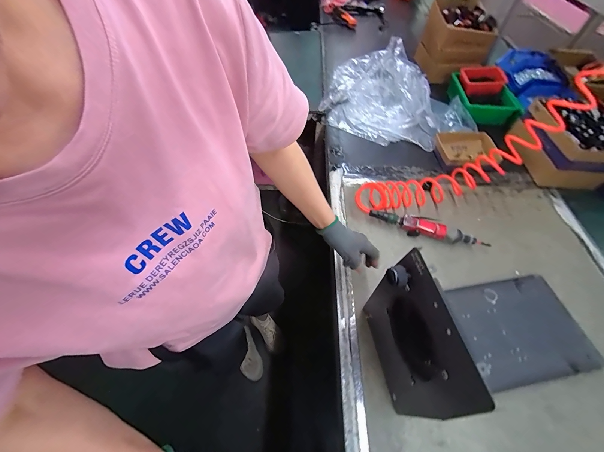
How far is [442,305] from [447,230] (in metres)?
0.432

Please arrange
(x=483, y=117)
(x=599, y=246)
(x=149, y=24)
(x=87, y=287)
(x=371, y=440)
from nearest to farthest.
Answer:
(x=149, y=24) → (x=87, y=287) → (x=371, y=440) → (x=599, y=246) → (x=483, y=117)

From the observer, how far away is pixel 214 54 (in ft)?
0.676

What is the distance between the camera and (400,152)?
870 millimetres

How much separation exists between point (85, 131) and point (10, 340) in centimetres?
15.0

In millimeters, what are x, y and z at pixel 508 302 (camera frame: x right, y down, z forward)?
(460, 170, 573)

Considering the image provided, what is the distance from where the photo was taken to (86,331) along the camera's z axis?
21.5 centimetres

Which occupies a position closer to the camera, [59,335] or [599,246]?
[59,335]

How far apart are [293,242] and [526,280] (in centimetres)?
97.7

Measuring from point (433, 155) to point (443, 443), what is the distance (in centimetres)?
75.3

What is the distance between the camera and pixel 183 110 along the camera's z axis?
0.663ft

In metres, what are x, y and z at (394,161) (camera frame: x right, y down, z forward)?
(0.299, -0.207, 0.829)

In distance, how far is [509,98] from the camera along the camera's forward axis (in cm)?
92.8

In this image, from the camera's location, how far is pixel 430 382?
331 millimetres

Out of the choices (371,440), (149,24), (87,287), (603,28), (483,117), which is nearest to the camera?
(149,24)

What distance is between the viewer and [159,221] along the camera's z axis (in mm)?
215

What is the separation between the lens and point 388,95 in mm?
1012

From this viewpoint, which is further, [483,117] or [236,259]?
[483,117]

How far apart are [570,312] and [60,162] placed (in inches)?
33.92

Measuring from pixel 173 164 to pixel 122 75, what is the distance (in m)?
0.063

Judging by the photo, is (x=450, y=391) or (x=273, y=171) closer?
(x=450, y=391)

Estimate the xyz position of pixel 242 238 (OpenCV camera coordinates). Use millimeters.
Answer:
(-74, 16, 318)

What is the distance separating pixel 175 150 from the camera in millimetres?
203
